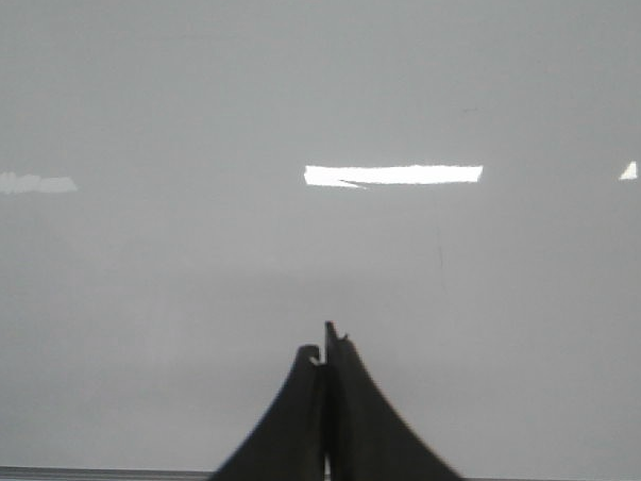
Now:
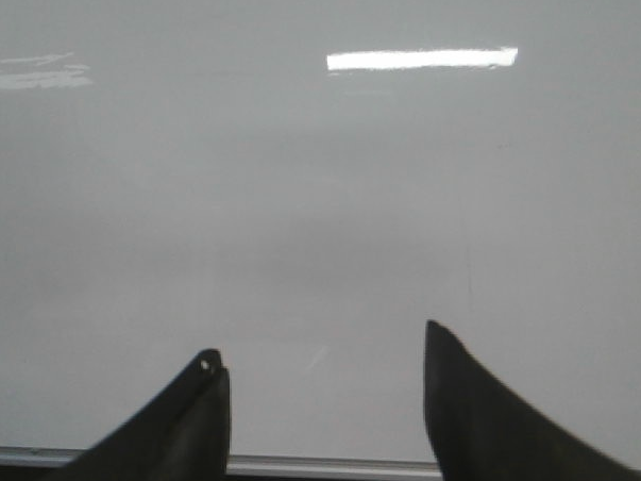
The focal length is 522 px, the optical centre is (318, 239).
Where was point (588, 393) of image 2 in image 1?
[573, 383]
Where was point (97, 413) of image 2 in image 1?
[18, 420]
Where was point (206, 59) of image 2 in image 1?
[175, 28]
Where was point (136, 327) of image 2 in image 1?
[75, 311]
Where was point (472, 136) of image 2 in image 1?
[434, 102]
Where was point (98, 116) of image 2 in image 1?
[61, 82]
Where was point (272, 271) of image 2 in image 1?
[230, 245]
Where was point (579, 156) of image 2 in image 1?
[540, 122]
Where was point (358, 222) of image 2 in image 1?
[322, 191]
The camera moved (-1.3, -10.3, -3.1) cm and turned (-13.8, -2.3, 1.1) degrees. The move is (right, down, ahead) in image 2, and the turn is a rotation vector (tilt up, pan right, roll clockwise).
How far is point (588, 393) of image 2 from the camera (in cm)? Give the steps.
Match in image 1: (573, 383)
Lens distortion: small
Corrected for the turn = (573, 383) rotated by (13.8, 2.3, -1.1) degrees = (591, 250)
Parallax in y = 250 - 393 = -143 px
Pixels from centre = 250 - 239 = 11 px
Depth = (focal length * move down - pixels from centre * move ahead) / parallax = (522 * (-10.3) - 11 * (-3.1)) / (-143) = (-5376.6 - (-34.1)) / (-143) = -5342.5 / (-143) = 37.4 cm
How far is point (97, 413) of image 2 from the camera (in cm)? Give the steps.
Match in image 1: (18, 420)
Lens distortion: small
Corrected for the turn = (18, 420) rotated by (13.8, 2.3, -1.1) degrees = (62, 290)
Parallax in y = 290 - 413 = -123 px
Pixels from centre = 290 - 239 = 51 px
Depth = (focal length * move down - pixels from centre * move ahead) / parallax = (522 * (-10.3) - 51 * (-3.1)) / (-123) = (-5376.6 - (-158.1)) / (-123) = -5218.5 / (-123) = 42.4 cm
